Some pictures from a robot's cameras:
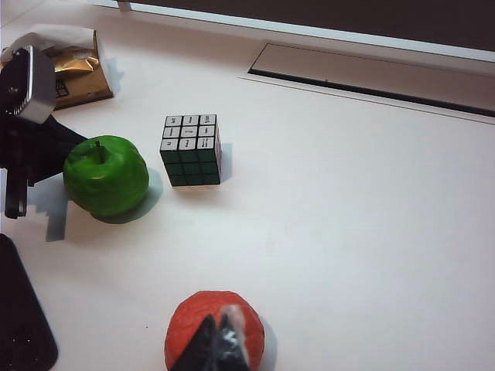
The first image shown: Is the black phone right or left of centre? Left
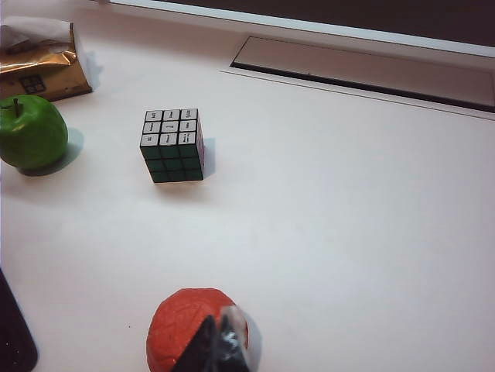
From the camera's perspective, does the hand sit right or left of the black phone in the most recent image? Right
